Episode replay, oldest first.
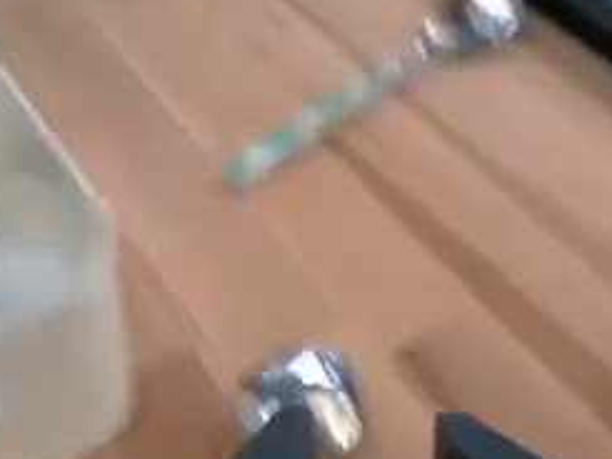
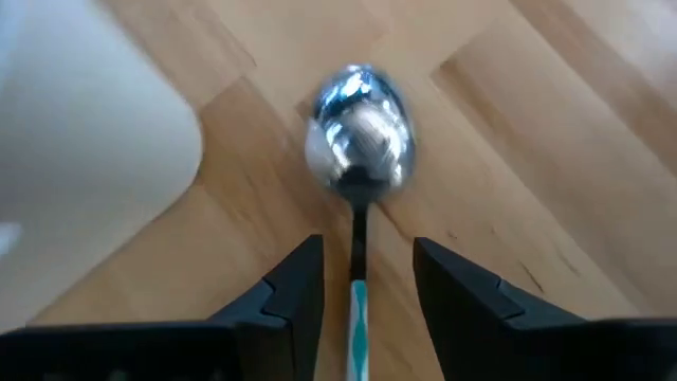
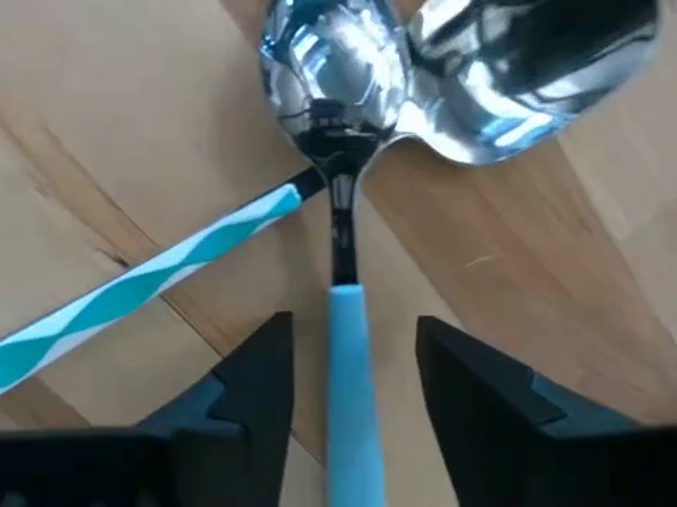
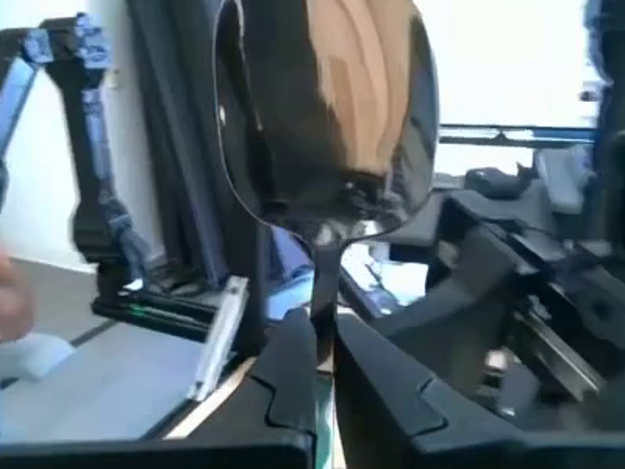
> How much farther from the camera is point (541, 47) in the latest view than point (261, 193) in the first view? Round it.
250 cm
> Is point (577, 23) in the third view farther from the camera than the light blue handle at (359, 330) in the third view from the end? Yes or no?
No
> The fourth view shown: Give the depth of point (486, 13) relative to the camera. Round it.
291 cm
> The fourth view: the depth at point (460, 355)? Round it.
18 cm
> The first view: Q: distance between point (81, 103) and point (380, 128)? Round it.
14 cm
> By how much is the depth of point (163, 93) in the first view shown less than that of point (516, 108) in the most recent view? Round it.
260 cm
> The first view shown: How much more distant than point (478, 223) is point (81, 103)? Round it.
6 cm
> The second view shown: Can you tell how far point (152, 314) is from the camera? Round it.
12 cm
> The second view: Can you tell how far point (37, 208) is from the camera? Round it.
11 cm
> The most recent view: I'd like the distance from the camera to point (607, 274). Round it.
17 cm
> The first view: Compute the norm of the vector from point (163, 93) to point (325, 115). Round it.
8 cm
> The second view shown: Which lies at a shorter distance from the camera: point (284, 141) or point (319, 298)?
Point (319, 298)
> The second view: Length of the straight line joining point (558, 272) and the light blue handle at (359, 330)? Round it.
7 cm
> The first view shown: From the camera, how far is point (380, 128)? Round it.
36 cm
